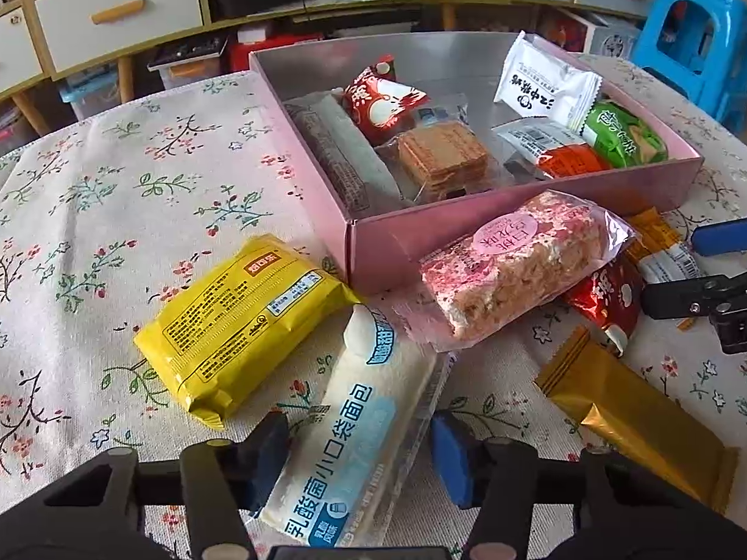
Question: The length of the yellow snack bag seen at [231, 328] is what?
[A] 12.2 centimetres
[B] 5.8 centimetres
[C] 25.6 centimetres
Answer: B

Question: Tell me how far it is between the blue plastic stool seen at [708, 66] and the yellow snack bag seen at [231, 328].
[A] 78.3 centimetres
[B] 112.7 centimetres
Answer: B

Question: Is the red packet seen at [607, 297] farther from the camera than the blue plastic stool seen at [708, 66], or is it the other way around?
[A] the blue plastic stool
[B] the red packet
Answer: A

